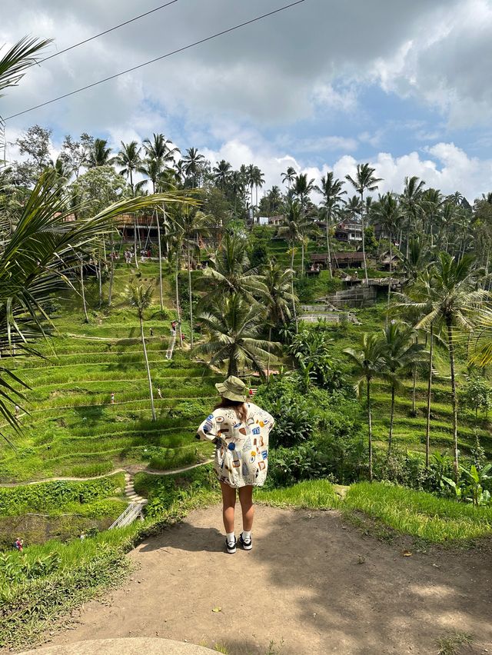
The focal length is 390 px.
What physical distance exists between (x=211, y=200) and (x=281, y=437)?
36587mm

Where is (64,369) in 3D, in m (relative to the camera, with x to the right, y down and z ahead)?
(-11.99, 2.76, 25.39)

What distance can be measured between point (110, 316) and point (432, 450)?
2754 cm

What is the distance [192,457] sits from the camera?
19641 millimetres

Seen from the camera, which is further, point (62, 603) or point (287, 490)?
point (287, 490)

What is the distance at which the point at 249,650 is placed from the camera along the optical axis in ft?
9.84

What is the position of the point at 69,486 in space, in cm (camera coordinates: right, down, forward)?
(-782, 704, 1706)

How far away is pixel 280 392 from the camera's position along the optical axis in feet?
85.1

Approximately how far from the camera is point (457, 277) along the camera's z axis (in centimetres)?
1617

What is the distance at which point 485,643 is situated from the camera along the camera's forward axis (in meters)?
3.01

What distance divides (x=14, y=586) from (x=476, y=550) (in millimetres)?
5077

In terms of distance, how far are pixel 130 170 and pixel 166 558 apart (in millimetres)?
41805

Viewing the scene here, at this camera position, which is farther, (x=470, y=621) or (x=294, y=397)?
(x=294, y=397)

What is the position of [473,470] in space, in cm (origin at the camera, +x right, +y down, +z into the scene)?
(623, 390, 1052)

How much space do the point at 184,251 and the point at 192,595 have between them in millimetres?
45579

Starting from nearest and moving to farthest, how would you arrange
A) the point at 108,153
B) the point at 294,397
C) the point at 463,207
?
the point at 294,397 < the point at 108,153 < the point at 463,207

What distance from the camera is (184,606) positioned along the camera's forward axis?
3.60 metres

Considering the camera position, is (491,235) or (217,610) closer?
(217,610)

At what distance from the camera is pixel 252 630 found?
3229 mm

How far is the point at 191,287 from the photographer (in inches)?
1683

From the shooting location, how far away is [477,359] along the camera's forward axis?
514 cm

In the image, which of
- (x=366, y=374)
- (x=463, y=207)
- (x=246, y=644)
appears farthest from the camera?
(x=463, y=207)

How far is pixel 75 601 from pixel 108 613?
1.15ft
